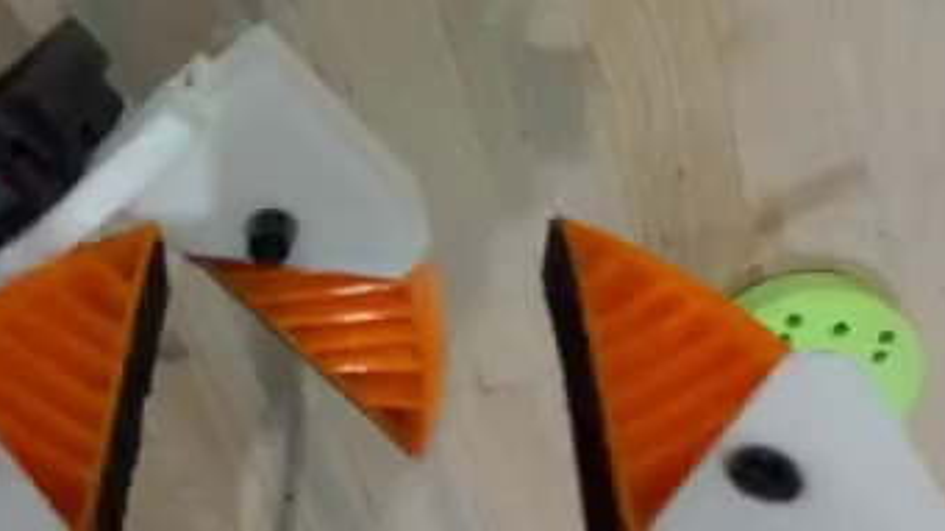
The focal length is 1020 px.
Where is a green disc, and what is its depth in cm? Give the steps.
Location: (826, 315)
Edge pixels: (768, 278), (923, 377)
Span in the image = sqrt((923 - 768)**2 + (377 - 278)**2) = 184 px
Actual span ~ 7.4 cm
Depth = focal length * actual span / span in the image = 1020 * 7.4 / 184 = 41.0 cm
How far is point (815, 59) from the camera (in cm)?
37.0
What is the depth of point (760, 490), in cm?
11.7
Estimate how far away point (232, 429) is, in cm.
43.0
